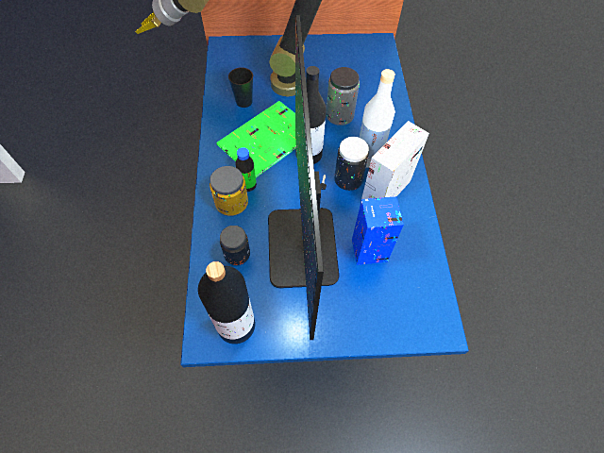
How far away from the viewer does the jar at (351, 163) sit?
[1] 268 mm
[2] 429 mm
[3] 1097 mm
[4] 686 mm
Answer: 3
For my depth test, please say which of pixel (343, 180) and pixel (226, 79) is the farther object.
[1] pixel (343, 180)
[2] pixel (226, 79)
Answer: 2
How far from the camera would you say pixel (220, 175) is?
[1] 1087 mm
[2] 594 mm
[3] 178 mm
[4] 325 mm
Answer: 1
